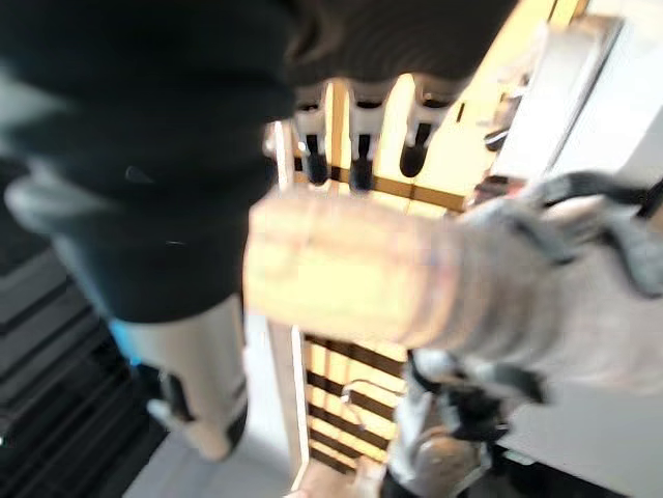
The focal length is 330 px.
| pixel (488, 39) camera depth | 0.08 m. |
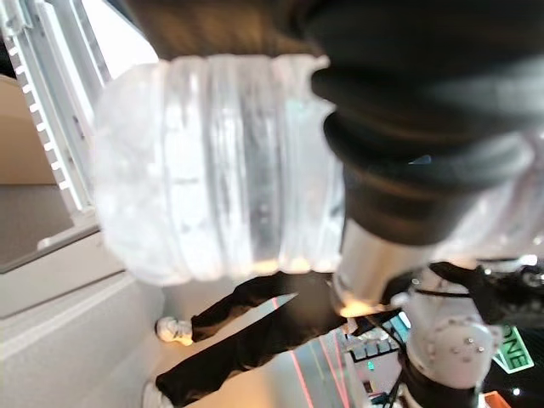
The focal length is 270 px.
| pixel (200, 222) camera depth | 0.09 m. |
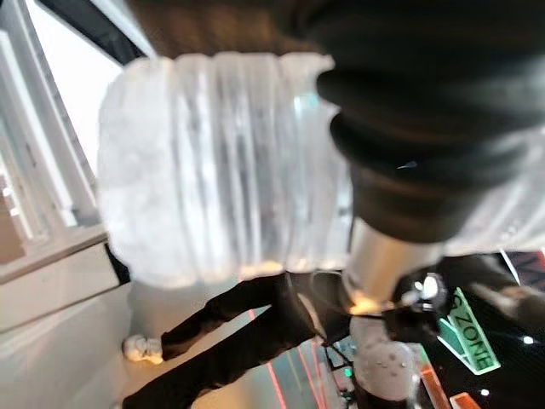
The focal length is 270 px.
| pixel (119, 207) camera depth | 0.10 m. |
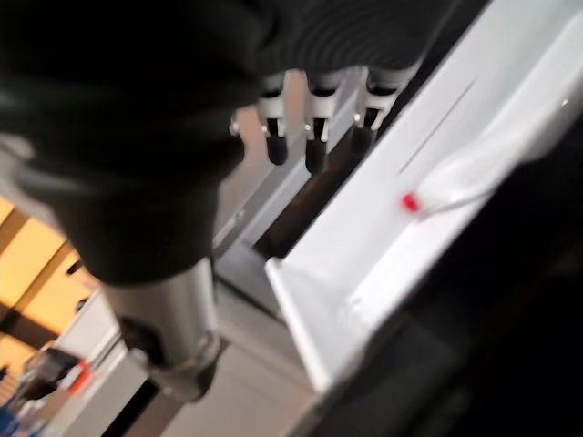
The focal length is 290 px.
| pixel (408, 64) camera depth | 0.09 m. |
